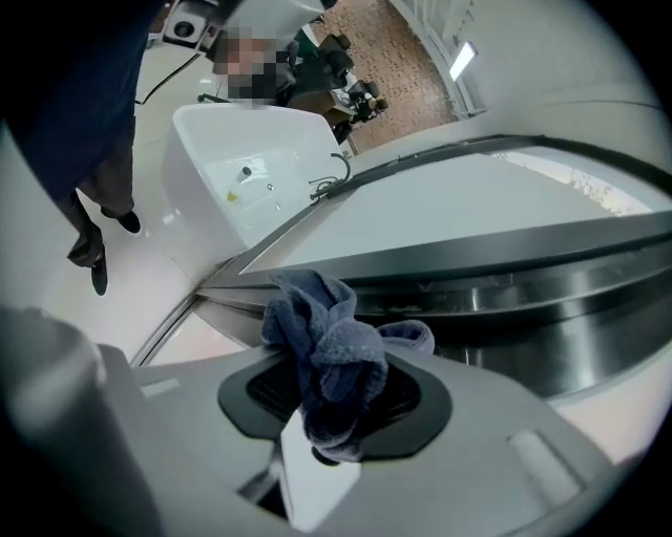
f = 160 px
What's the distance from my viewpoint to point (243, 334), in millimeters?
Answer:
305 millimeters
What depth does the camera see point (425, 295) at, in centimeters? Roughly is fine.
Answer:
15 centimeters
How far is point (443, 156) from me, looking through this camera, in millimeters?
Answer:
1083 millimeters
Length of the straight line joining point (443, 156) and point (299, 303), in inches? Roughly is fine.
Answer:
67 inches
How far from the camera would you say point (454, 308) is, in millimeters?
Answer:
125 millimeters
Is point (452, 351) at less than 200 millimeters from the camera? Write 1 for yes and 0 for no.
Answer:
1
